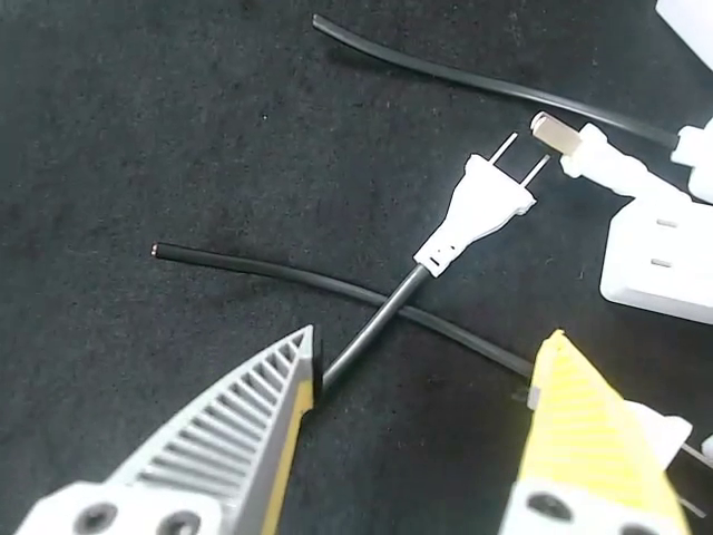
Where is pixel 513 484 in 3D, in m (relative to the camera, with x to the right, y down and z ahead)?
(0.049, 0.065, 0.148)

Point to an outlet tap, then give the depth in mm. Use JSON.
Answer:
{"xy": [657, 240], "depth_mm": 138}

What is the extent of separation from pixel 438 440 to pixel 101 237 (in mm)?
134

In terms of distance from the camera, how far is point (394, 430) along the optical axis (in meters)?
0.155

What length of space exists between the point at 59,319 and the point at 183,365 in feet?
0.161

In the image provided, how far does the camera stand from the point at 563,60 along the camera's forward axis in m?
0.172

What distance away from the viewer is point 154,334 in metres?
0.172

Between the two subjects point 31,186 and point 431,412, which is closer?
point 431,412

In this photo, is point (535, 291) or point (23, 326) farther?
point (23, 326)

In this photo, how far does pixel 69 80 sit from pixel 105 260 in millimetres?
75

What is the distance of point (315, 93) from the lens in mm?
182

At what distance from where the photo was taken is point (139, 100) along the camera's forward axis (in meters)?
0.192

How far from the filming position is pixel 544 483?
7.5 cm

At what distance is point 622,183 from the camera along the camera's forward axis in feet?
0.492

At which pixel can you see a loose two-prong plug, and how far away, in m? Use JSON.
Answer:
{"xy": [481, 206], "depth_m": 0.155}

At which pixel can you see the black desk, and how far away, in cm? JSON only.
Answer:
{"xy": [167, 112], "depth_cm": 18.9}

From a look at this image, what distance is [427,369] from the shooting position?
158 millimetres

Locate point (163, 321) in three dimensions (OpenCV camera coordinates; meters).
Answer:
(-0.061, 0.021, 0.173)

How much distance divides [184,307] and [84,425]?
1.98 inches
